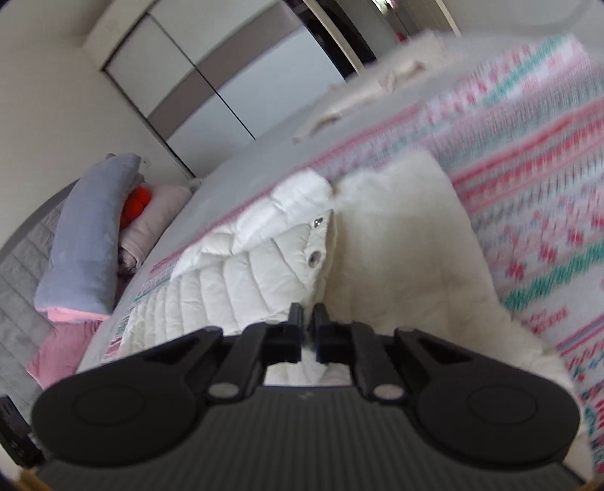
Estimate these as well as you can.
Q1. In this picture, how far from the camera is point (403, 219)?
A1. Somewhere near 18.1 cm.

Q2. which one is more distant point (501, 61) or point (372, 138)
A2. It would be point (372, 138).

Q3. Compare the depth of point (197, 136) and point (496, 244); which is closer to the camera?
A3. Point (496, 244) is nearer.

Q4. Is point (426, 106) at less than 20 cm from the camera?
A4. no

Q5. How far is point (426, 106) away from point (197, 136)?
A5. Best guess: 226.6 cm.

